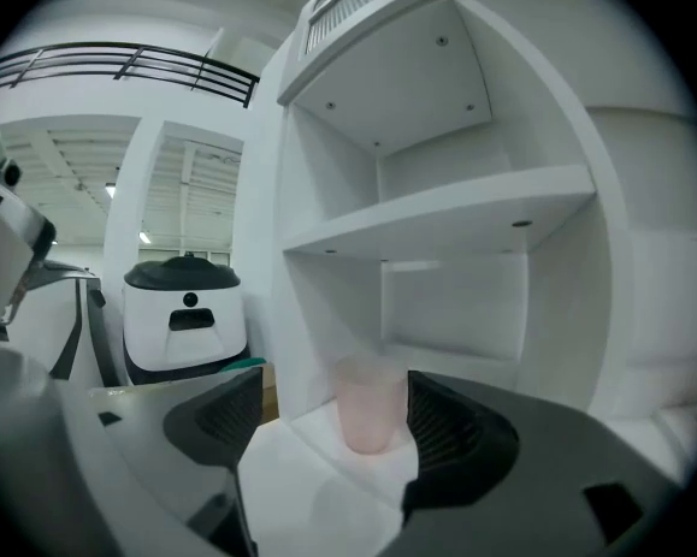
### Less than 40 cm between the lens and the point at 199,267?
no

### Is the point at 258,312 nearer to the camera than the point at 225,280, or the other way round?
the point at 225,280

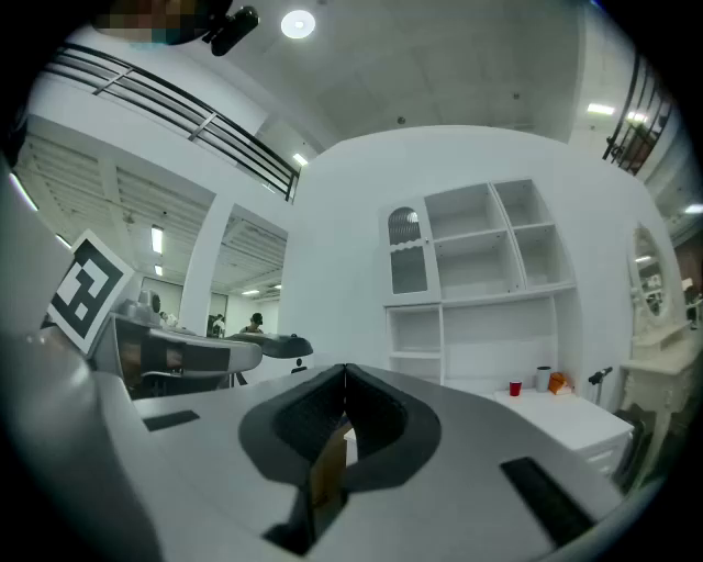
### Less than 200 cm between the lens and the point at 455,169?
yes

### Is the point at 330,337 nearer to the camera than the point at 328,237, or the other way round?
the point at 330,337

